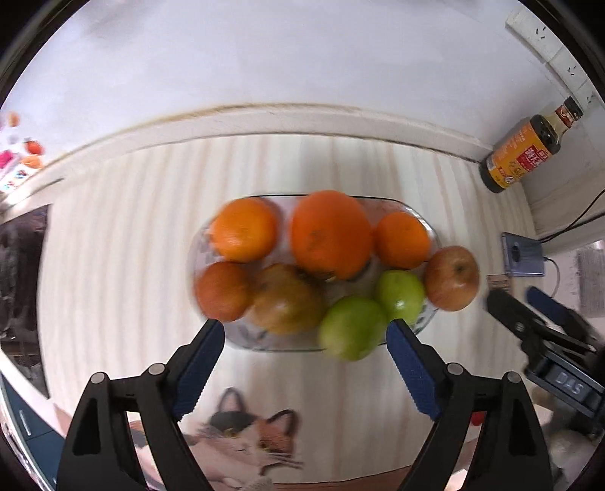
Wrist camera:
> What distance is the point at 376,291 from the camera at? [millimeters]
That's 210 millimeters.
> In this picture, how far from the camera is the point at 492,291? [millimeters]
261 millimeters from the camera.
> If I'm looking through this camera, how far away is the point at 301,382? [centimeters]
22.4 centimeters.
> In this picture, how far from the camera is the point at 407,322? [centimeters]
About 19.9 centimeters from the camera.
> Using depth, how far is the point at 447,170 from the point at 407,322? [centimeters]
25.5 centimeters or so.
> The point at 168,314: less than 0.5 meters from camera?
yep
